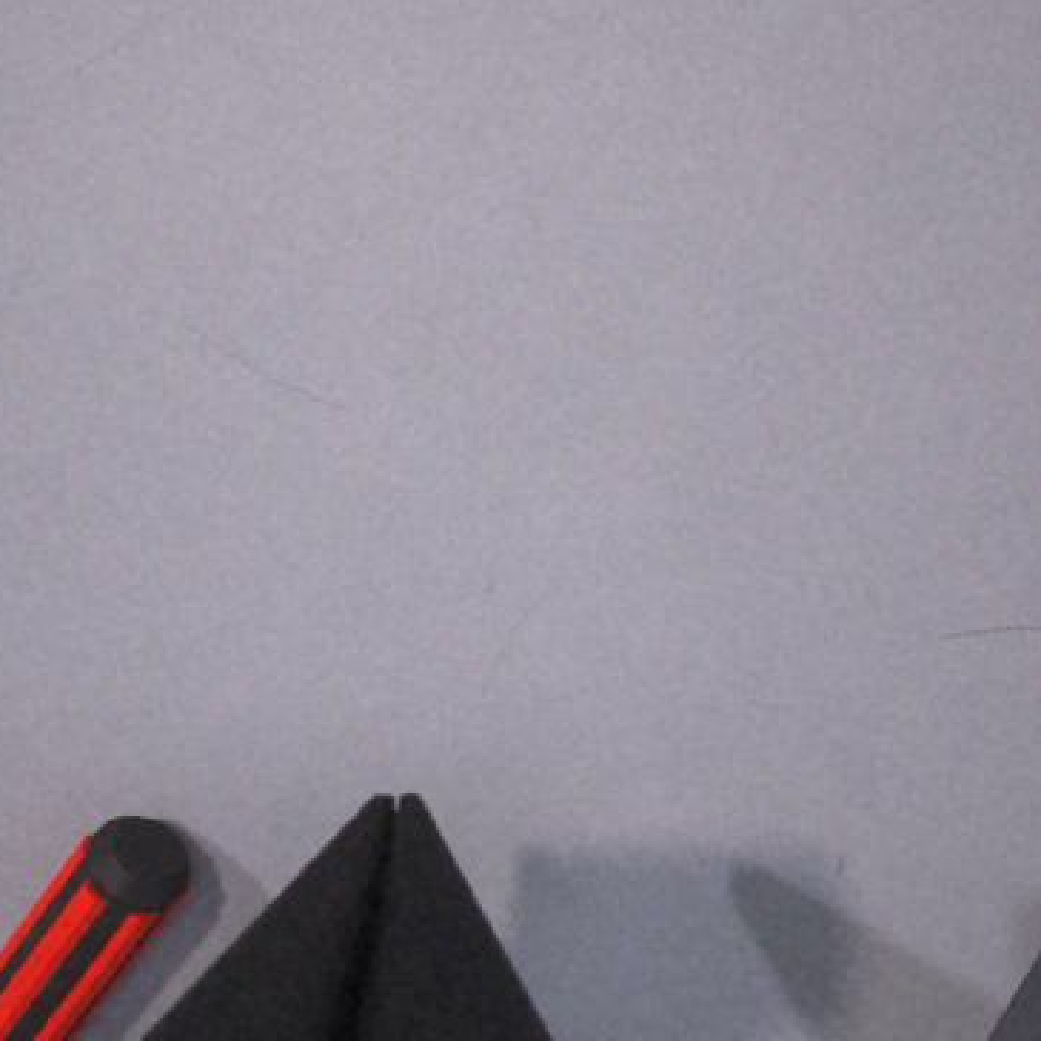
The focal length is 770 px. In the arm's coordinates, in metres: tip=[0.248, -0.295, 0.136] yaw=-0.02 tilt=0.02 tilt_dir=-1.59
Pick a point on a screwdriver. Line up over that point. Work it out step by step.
Screwdriver: pixel (78, 936)
Where the gripper would land: (435, 596)
Offset right in the image ≈ -0.069 m
Offset up in the image ≈ -0.058 m
Image right, in the arm's axes = (cos(yaw), sin(yaw)) = (cos(-0.02), sin(-0.02)) = (1.000, -0.020)
Image up, in the arm's axes = (-sin(yaw), cos(yaw)) = (0.020, 1.000)
Move = offset right * image right + offset up * image up = -0.069 * (1.000, -0.020) + (-0.058) * (0.020, 1.000) = (-0.070, -0.057) m
New position = tip + move = (0.248, -0.295) + (-0.070, -0.057) = (0.178, -0.352) m
Distance to move = sqrt((-0.070)^2 + (-0.057)^2) = 0.090 m
Lined up already (within 0.02 m)? 0.090 >= 0.02, so no
